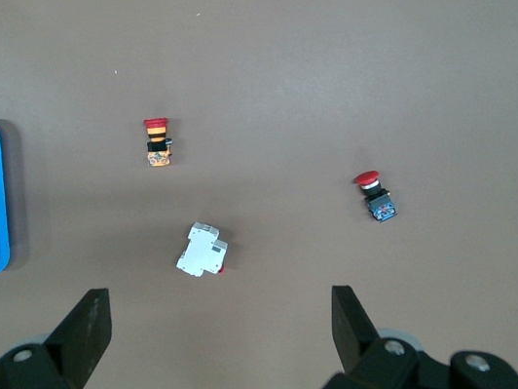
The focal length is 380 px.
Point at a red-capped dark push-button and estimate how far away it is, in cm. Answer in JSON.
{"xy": [377, 197], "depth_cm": 60.2}
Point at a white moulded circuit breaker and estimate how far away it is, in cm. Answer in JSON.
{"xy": [202, 252], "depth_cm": 61.3}
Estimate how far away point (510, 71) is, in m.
0.60
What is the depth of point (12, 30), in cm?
62.9
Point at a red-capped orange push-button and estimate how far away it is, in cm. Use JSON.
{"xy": [158, 141], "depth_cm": 60.9}
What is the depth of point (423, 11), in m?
0.60
